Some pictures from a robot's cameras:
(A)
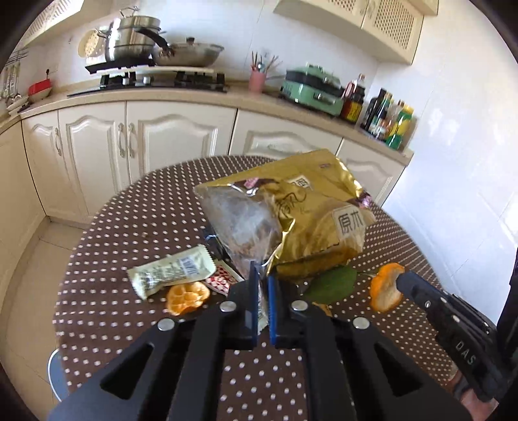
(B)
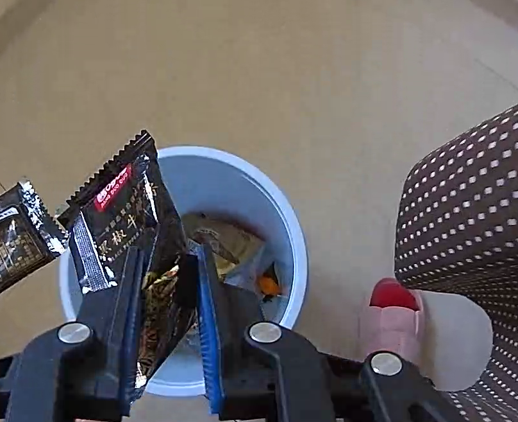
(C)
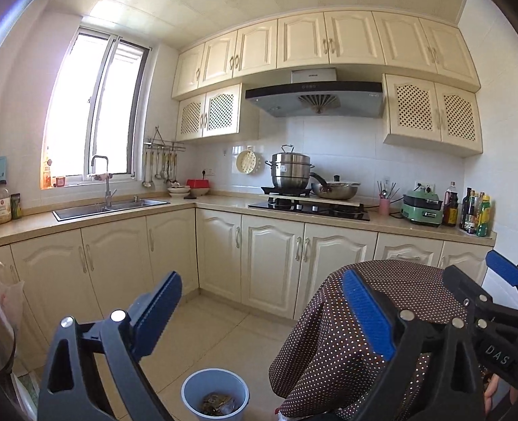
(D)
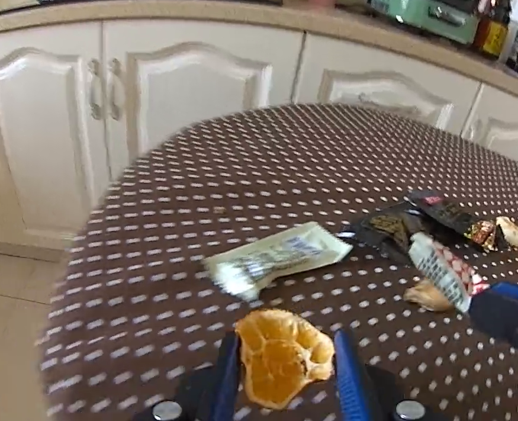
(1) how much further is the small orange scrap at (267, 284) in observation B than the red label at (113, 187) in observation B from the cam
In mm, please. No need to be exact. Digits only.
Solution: 418
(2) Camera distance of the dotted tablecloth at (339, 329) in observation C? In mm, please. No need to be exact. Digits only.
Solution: 345
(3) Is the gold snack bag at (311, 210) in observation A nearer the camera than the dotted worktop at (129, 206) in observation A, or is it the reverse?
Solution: gold snack bag
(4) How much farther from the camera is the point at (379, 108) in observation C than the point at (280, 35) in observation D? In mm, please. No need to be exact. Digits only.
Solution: 457
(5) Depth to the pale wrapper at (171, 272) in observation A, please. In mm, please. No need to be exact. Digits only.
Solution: 163
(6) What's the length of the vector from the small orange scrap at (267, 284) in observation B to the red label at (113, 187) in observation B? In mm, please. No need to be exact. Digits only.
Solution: 438
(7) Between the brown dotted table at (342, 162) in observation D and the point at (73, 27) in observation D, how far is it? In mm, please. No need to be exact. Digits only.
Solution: 657
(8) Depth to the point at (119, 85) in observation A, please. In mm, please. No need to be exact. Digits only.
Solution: 539
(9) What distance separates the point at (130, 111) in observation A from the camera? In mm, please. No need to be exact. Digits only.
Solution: 519
